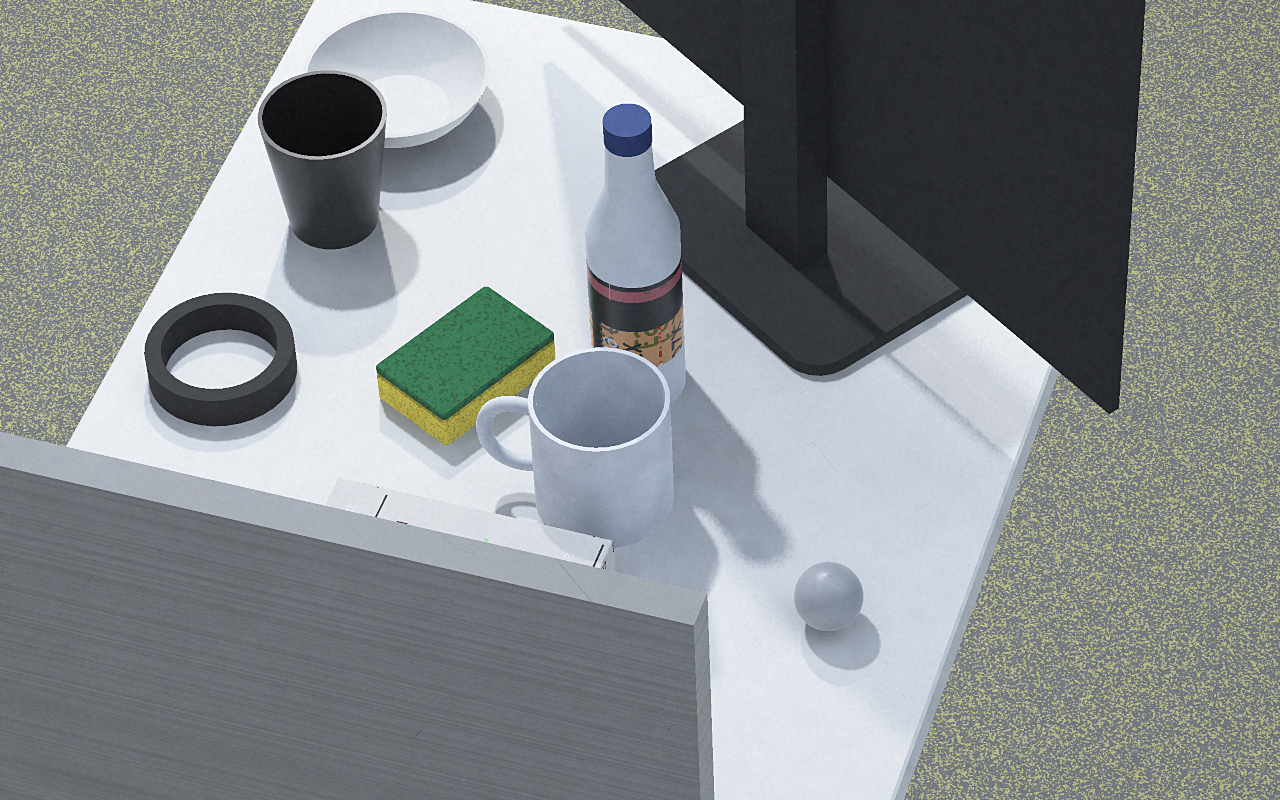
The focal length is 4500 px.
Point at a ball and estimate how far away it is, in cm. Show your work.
Location: (828, 596)
Opposite edges: (794, 596), (863, 596)
Size in pixels = 863 − 794 = 69 px
Actual size ≈ 4.2 cm
Depth = focal length × actual size ÷ size in pixels = 4500 × 4.2 ÷ 69 = 273.9 cm
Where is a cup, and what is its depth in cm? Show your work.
Location: (326, 154)
Opposite edges: (308, 72), (362, 240)
Size in pixels = √((362 − 308)² + (240 − 72)²) = 176 px
Actual size ≈ 11.7 cm
Depth = focal length × actual size ÷ size in pixels = 4500 × 11.7 ÷ 176 = 299.1 cm
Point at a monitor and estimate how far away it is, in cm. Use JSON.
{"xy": [914, 171], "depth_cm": 282.9}
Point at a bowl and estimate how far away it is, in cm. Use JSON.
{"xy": [410, 69], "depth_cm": 311.7}
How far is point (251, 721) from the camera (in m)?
2.166
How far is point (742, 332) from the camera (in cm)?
294.3
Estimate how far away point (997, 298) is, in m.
2.821
